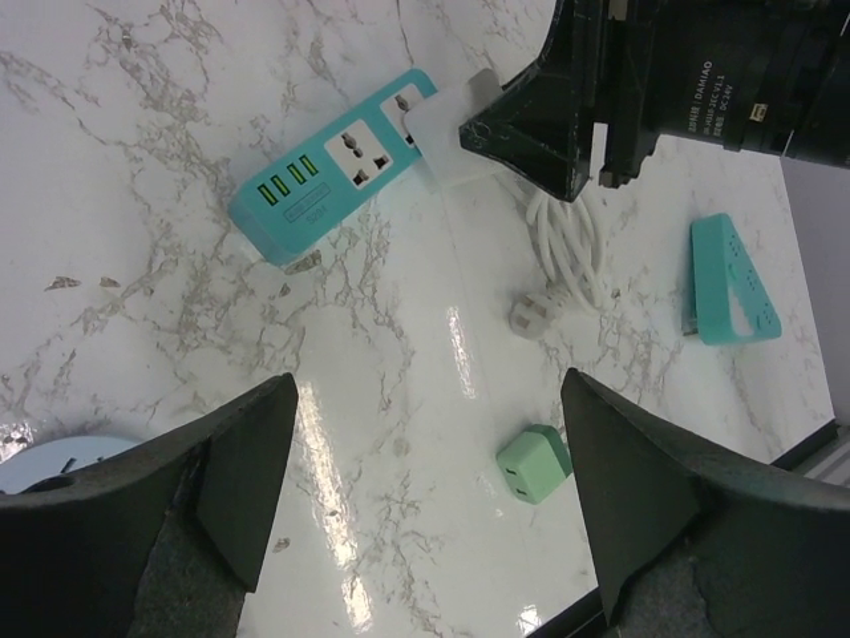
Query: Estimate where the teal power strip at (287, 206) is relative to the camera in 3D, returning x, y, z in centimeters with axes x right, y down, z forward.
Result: (-8.2, -6.4, 29.2)
